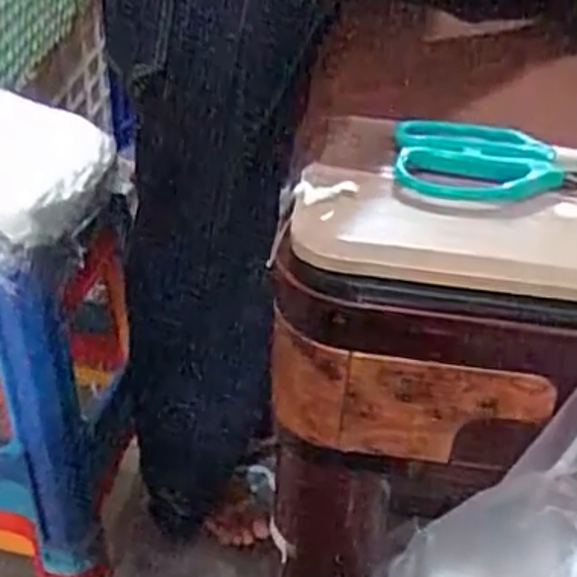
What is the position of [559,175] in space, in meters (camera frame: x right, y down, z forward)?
(0.138, -0.057, 0.437)

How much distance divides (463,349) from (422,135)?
0.12 metres

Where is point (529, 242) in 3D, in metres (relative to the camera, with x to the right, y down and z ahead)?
(0.116, -0.022, 0.411)

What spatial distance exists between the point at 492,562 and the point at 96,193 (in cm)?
63.3

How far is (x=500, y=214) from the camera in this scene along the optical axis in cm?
42.3

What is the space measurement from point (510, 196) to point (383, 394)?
0.12 m

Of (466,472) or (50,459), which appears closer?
(466,472)

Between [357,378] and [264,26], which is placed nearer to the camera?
[357,378]

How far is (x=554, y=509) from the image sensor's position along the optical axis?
1.123 ft

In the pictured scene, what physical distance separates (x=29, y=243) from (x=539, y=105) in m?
0.52

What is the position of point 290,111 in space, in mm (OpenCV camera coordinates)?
(3, -215, 1078)

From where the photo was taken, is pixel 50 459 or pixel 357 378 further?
pixel 50 459

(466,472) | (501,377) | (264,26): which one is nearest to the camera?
(501,377)

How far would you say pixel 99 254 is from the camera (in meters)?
0.95

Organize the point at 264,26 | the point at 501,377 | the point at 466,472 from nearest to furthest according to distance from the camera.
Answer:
the point at 501,377 → the point at 466,472 → the point at 264,26

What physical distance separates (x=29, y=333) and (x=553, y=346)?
2.072 ft

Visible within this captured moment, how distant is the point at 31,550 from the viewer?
1010 mm

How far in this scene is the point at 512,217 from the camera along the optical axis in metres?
0.42

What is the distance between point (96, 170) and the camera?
3.104 ft

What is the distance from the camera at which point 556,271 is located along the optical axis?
38.1 centimetres

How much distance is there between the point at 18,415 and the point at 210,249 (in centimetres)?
46.3

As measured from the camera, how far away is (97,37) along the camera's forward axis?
6.399 ft

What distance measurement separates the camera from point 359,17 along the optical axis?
0.84 meters
